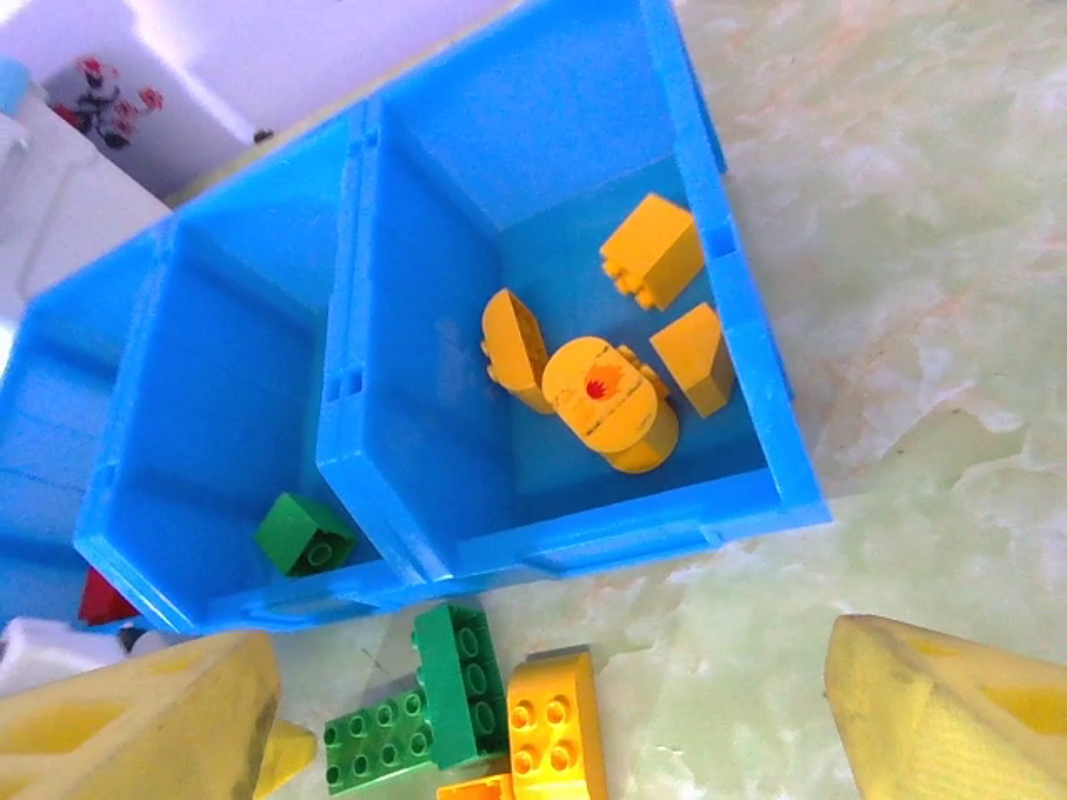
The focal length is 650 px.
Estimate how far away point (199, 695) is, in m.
0.07
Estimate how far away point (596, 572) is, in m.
0.27
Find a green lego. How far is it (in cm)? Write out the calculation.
Location: (454, 642)
Edge pixels: (447, 603), (474, 761)
Size in the image = sqrt((474 - 447)**2 + (761 - 603)**2) = 160 px
Actual size ~ 6.3 cm
Depth = focal length * actual size / size in the image = 650 * 6.3 / 160 = 25.6 cm
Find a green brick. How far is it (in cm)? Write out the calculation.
Location: (305, 540)
Edge pixels: (283, 573), (326, 507)
Size in the image = sqrt((326 - 283)**2 + (573 - 507)**2) = 79 px
Actual size ~ 4.2 cm
Depth = focal length * actual size / size in the image = 650 * 4.2 / 79 = 34.6 cm
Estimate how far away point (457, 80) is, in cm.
31.3
